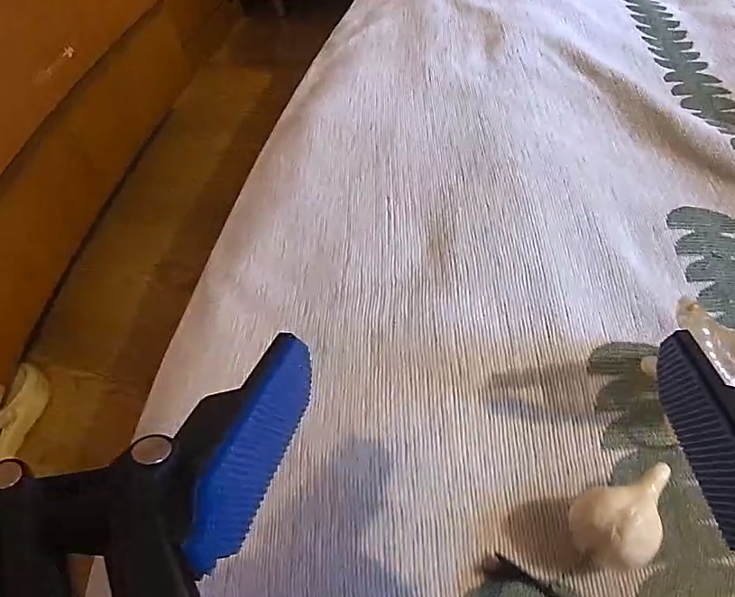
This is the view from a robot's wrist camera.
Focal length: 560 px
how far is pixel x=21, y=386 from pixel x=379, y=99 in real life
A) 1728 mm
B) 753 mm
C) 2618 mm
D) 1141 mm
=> B)
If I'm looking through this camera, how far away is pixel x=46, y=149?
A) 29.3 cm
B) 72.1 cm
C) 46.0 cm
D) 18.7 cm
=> B)
